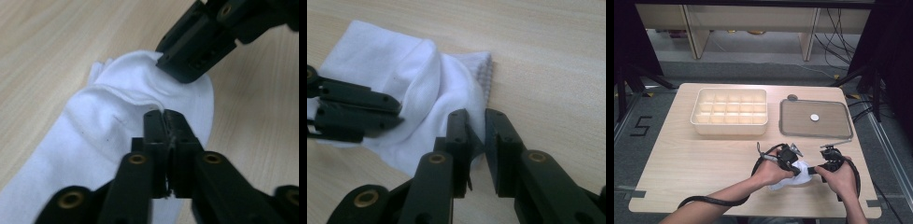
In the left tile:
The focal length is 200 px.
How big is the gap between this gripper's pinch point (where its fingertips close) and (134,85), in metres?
0.028

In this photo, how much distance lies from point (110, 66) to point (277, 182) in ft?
0.482

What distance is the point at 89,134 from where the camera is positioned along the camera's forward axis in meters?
0.103

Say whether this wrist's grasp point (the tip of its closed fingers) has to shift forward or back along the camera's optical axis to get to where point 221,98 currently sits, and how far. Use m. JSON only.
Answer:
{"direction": "forward", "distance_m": 0.052}

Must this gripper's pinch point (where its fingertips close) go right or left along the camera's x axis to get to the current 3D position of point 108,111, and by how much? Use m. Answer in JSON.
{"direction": "left", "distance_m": 0.029}

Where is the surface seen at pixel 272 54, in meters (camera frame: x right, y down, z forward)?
(0.117, -0.055, 0.194)

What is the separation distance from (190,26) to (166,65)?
0.028m

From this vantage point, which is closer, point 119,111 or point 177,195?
point 177,195

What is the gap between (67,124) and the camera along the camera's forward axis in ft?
0.349

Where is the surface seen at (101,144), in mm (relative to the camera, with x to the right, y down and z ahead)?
(-24, 16, 102)

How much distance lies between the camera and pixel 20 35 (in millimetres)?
146

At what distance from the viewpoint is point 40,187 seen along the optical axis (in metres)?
0.098

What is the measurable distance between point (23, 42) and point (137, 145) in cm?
12.6

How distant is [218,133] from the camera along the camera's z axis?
0.510ft

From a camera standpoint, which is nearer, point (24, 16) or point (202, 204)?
point (202, 204)

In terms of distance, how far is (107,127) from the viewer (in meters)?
0.104

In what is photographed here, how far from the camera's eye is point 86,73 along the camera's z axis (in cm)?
14.7

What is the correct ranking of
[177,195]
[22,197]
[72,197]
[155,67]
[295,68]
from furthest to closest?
1. [295,68]
2. [155,67]
3. [22,197]
4. [177,195]
5. [72,197]

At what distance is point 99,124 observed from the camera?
104mm

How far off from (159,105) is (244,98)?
9.8 cm

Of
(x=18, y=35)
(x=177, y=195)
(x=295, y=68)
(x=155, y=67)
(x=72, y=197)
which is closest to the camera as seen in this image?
(x=72, y=197)

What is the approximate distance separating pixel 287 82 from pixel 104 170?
0.594ft

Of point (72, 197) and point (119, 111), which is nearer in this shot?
point (72, 197)

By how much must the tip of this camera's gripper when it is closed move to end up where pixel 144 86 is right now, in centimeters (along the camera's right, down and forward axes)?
(-1.0, -2.2, 0.4)

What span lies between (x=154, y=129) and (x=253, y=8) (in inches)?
2.69

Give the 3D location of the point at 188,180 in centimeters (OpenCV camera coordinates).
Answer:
(1.4, 2.5, 7.4)

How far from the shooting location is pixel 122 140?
0.105 meters
